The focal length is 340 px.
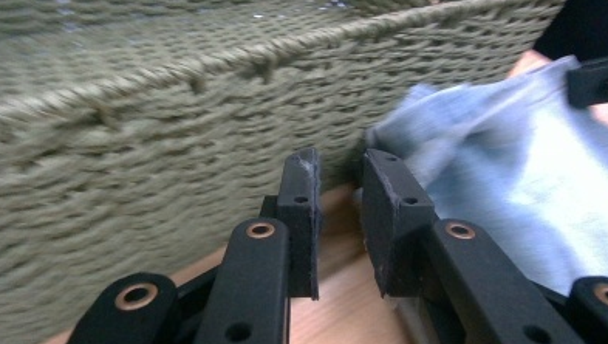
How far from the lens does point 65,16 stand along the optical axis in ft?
0.946

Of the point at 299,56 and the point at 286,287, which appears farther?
the point at 299,56

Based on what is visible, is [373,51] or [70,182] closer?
[70,182]

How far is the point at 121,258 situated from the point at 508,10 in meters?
0.245

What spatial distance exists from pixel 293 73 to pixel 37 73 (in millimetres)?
241

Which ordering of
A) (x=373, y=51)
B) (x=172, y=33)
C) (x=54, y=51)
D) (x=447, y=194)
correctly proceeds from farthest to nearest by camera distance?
1. (x=172, y=33)
2. (x=54, y=51)
3. (x=447, y=194)
4. (x=373, y=51)

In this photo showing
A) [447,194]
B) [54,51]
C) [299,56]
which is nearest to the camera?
[299,56]

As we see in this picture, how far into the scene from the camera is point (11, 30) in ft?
0.900

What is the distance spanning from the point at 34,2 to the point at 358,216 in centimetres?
30.5

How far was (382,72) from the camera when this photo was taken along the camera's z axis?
0.537 ft

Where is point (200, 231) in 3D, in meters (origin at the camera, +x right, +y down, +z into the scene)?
(-0.051, 0.029, 0.165)

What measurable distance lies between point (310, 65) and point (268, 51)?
23mm

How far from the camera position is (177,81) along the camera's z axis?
0.324 ft

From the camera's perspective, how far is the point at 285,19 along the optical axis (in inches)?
14.61

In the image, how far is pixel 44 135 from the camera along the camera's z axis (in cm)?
8.6

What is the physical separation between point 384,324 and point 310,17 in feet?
1.084

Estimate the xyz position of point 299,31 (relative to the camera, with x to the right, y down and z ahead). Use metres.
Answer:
(-0.005, -0.150, 0.357)

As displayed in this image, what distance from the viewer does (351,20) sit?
38.9 centimetres

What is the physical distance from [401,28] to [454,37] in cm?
5.3

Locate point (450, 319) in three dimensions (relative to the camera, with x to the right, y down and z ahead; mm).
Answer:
(29, 29, 65)

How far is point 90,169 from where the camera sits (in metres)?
0.102

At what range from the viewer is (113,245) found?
133mm

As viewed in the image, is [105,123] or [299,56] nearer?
[105,123]
